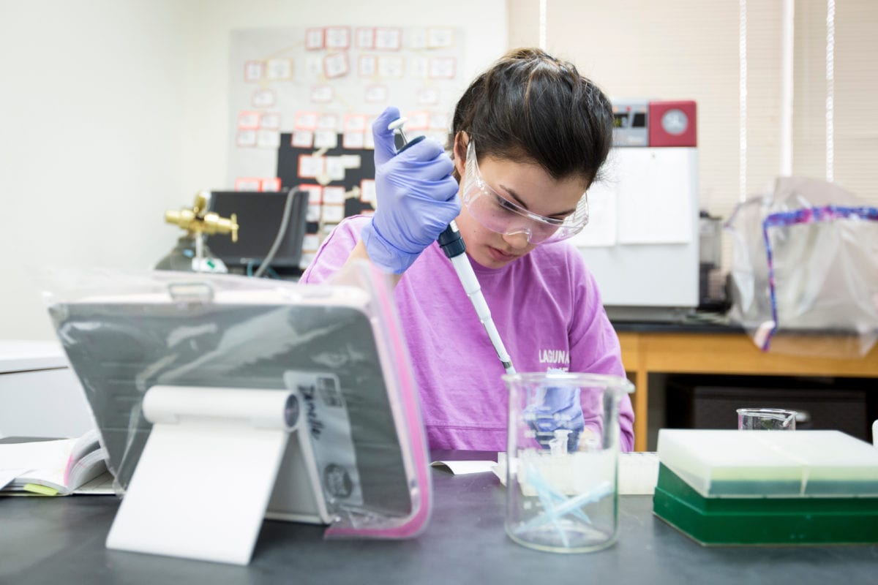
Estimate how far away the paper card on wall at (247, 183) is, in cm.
263.3
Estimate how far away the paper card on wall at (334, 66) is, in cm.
263.1
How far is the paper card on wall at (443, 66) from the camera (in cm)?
260.2
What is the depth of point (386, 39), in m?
2.62
